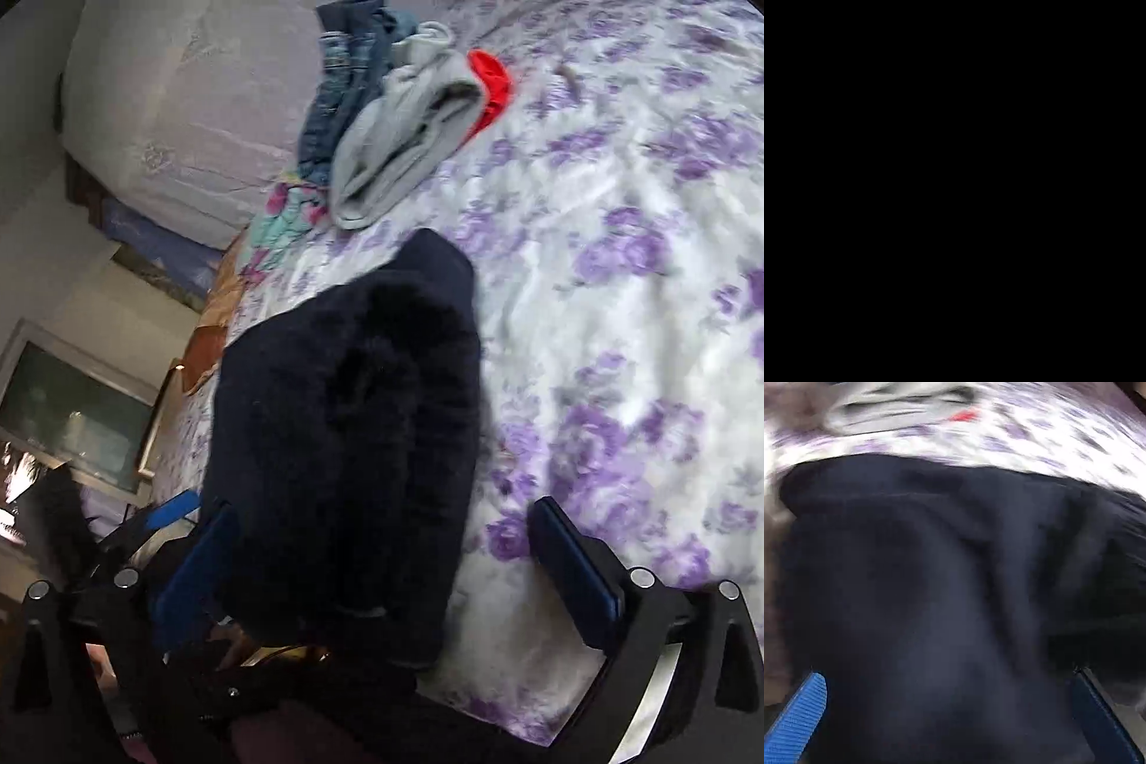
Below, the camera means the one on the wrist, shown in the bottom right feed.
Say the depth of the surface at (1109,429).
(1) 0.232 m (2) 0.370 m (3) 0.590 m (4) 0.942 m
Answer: 3
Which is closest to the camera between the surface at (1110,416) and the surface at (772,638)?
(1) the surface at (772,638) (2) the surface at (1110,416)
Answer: 1
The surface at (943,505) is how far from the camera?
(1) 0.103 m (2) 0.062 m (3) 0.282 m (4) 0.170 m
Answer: 4
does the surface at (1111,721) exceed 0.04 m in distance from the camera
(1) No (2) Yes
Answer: 2
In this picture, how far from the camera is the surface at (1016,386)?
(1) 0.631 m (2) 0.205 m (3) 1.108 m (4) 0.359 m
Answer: 1
